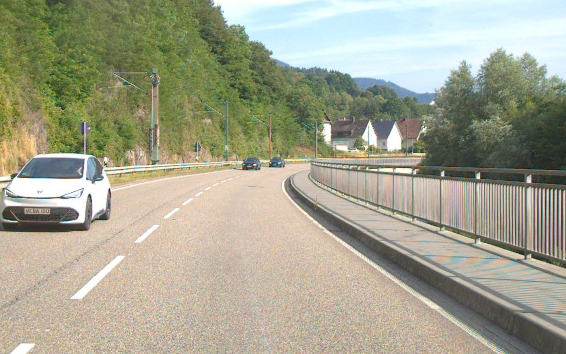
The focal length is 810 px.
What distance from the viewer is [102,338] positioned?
6.81 metres

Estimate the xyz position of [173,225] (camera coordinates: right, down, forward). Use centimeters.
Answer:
(-248, 105, 1823)

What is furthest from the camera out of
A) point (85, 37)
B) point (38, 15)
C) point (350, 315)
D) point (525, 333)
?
point (85, 37)

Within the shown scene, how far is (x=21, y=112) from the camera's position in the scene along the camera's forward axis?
2049 inches

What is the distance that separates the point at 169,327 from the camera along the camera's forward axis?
728 centimetres

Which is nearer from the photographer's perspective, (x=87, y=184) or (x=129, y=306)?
(x=129, y=306)

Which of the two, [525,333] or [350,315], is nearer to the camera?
[525,333]

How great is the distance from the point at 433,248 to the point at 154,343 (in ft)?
22.7

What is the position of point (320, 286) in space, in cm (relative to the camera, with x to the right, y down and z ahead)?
(45, 127, 991)

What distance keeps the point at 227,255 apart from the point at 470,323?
18.6 feet

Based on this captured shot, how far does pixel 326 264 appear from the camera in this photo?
12.1 meters

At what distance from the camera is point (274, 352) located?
6503mm

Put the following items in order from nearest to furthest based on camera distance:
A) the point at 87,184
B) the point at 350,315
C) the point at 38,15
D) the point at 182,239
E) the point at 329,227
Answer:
the point at 350,315, the point at 182,239, the point at 87,184, the point at 329,227, the point at 38,15

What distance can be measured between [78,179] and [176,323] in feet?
35.0

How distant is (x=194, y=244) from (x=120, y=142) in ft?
215

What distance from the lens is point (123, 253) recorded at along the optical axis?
12.6 meters

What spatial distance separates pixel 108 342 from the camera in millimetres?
6649

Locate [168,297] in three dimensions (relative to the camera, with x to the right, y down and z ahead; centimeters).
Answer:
(-126, 127, 889)

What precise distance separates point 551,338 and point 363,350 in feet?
5.14

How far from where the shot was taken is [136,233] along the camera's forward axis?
633 inches

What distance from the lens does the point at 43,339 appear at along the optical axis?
668cm

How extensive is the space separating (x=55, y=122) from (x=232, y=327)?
59724 millimetres

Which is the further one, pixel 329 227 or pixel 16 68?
pixel 16 68
